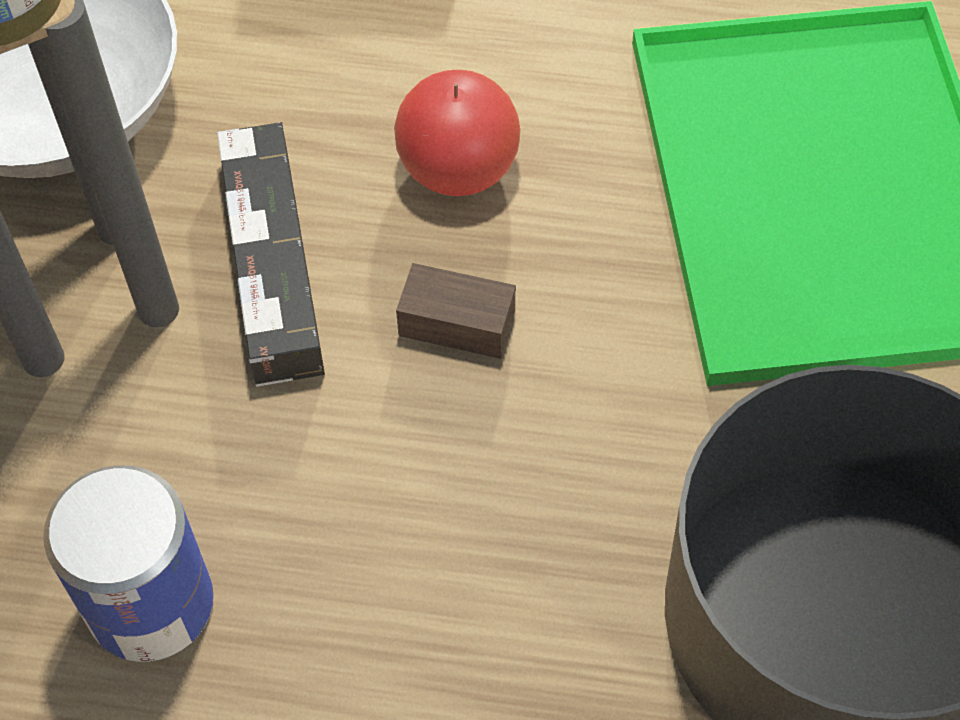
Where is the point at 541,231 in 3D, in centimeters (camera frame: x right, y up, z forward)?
(4.1, 8.6, 106.7)

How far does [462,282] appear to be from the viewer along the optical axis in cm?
101.0

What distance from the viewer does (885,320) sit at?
3.367ft

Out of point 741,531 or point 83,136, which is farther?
point 741,531

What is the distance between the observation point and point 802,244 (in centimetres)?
105.7

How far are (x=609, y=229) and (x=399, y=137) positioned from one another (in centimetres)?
15.2

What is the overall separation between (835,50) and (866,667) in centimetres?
46.1

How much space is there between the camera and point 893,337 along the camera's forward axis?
1.020 m

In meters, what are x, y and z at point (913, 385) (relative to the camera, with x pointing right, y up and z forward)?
(0.238, -0.014, 0.880)

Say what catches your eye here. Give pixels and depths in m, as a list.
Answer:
- block (456, 310): 1.000 m
- tray (811, 186): 1.081 m

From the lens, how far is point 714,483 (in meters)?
0.931

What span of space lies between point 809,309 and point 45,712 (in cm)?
52.8

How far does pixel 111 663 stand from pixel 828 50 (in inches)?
25.45

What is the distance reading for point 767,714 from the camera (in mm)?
829

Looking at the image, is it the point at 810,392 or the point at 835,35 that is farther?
the point at 835,35

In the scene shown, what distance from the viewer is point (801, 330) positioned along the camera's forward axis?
102.3 cm

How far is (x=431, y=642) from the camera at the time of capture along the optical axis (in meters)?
0.921

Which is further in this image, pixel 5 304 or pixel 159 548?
pixel 5 304
